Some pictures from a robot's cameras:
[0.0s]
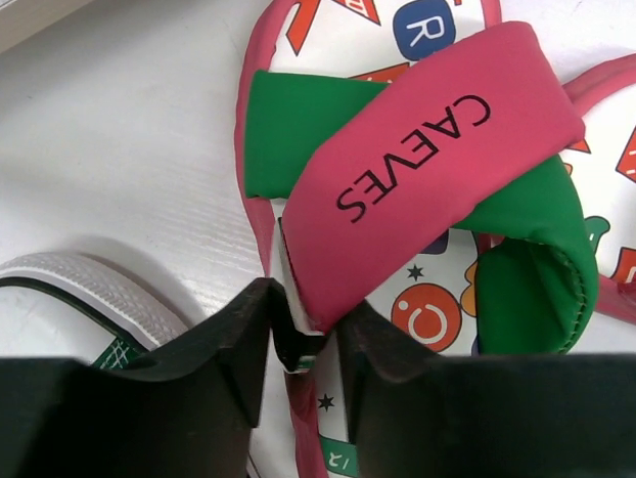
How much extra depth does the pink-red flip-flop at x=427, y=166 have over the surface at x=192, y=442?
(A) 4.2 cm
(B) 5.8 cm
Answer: A
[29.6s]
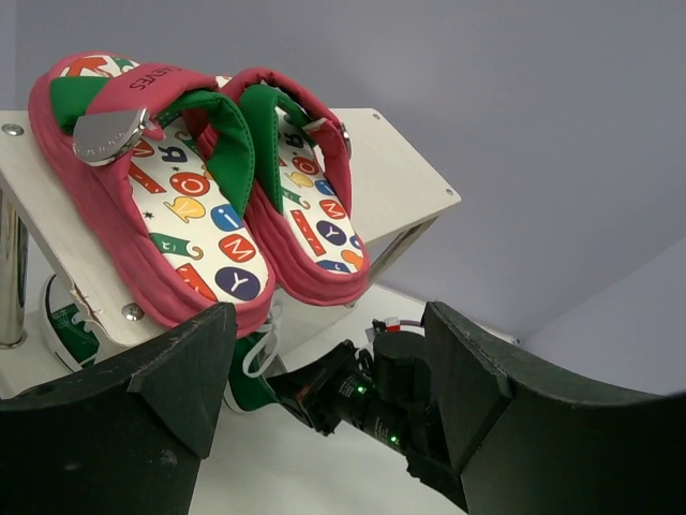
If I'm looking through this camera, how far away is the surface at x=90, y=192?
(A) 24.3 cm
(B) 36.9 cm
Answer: A
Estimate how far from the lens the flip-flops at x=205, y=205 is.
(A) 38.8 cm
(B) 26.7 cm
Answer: B
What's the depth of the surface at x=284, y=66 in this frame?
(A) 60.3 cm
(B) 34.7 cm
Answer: A
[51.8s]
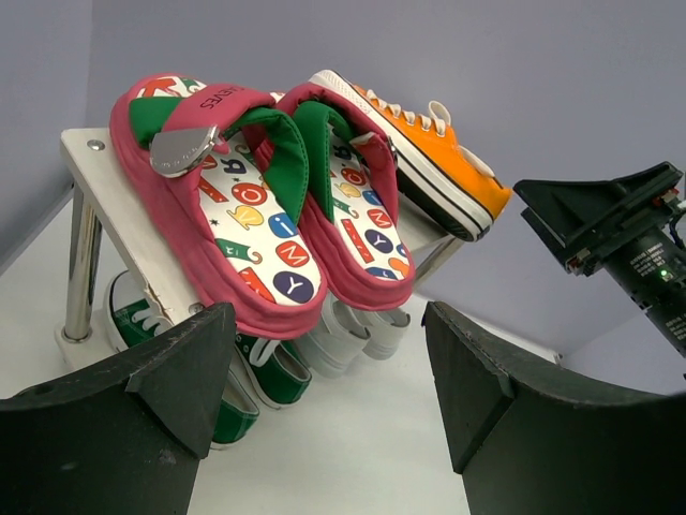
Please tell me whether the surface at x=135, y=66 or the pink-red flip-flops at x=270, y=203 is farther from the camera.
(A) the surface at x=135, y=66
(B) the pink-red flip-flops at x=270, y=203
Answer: A
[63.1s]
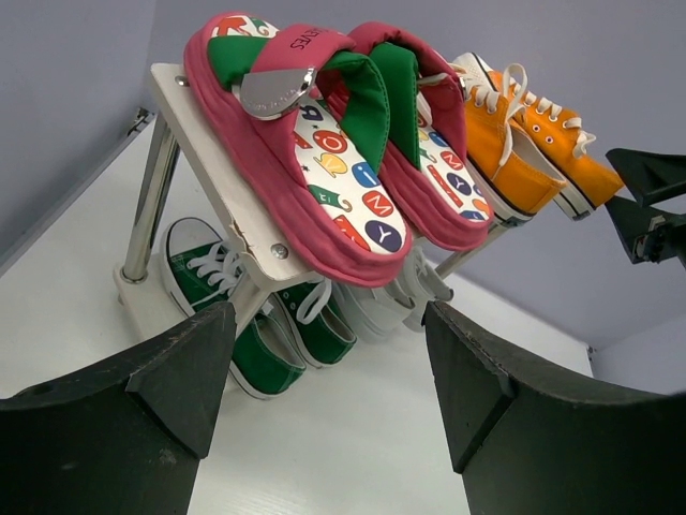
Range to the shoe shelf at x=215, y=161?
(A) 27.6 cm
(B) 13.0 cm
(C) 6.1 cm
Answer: A
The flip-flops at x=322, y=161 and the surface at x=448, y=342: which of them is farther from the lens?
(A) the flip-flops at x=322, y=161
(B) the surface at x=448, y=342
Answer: A
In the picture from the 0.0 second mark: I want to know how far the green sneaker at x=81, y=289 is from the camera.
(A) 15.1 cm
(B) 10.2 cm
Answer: A
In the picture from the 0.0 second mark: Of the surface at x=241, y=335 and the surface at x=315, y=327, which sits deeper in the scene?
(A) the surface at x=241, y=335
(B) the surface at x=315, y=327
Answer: B
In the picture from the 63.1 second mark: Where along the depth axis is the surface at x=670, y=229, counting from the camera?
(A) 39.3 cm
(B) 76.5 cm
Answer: A
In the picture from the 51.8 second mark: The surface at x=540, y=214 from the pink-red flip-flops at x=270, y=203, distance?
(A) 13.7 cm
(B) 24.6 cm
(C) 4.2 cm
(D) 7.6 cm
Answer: B
